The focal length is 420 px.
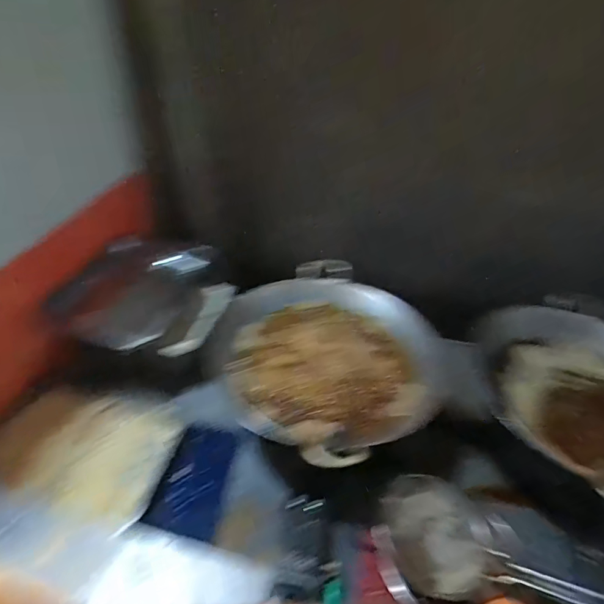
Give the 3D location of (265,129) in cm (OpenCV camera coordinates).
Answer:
(-9.2, -43.8, 107.3)

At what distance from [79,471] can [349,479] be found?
20.60 inches

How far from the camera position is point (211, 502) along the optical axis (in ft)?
2.821

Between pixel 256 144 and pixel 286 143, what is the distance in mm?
85

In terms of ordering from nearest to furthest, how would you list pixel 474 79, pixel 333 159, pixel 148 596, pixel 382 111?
pixel 148 596 → pixel 474 79 → pixel 382 111 → pixel 333 159

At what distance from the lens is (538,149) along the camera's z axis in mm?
656

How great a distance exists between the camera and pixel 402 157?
3.055ft

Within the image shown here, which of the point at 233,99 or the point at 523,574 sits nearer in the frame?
the point at 523,574

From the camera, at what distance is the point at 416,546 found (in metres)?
0.786

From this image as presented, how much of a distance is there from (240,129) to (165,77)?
0.697 ft

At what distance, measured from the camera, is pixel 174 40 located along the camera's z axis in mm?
980

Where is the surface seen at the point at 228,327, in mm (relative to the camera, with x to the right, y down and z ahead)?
(-176, 62, 1013)

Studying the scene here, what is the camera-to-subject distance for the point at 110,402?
93.7 centimetres

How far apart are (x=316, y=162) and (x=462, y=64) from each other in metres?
0.424

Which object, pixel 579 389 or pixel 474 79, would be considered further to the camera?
pixel 579 389

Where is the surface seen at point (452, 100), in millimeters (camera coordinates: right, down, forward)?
(273, -365, 770)

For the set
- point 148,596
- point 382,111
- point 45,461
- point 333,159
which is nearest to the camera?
point 148,596

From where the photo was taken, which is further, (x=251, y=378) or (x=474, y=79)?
(x=251, y=378)

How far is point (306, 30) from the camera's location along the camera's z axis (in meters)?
0.904

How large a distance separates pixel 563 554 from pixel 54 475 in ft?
3.057

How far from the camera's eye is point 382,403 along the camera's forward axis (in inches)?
32.04

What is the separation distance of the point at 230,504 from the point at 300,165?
0.813 metres

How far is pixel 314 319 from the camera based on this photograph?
3.336ft
